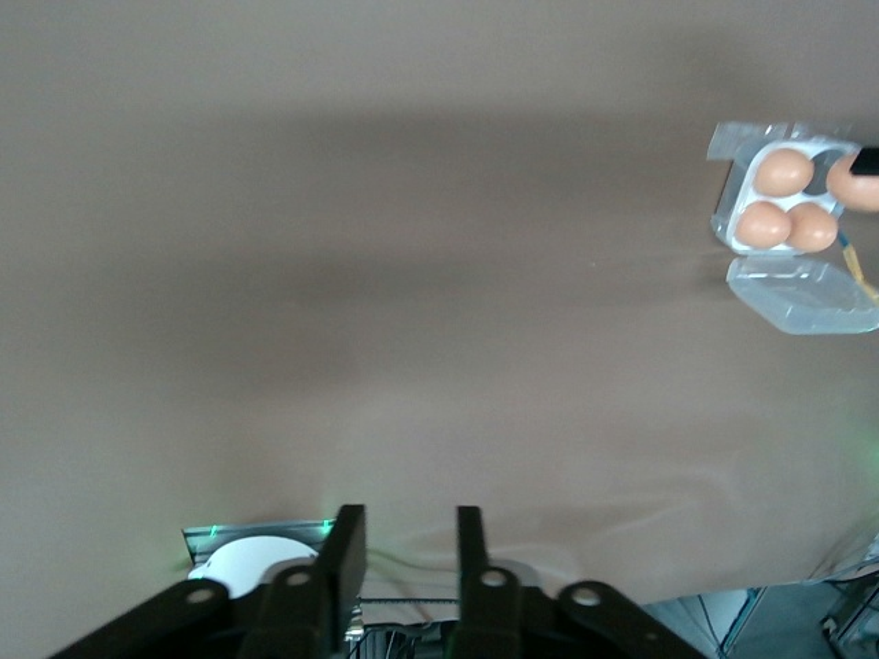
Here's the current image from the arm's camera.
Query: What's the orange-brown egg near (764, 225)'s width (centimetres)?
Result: around 4 centimetres
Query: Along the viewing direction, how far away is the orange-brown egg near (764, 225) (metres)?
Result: around 0.45 metres
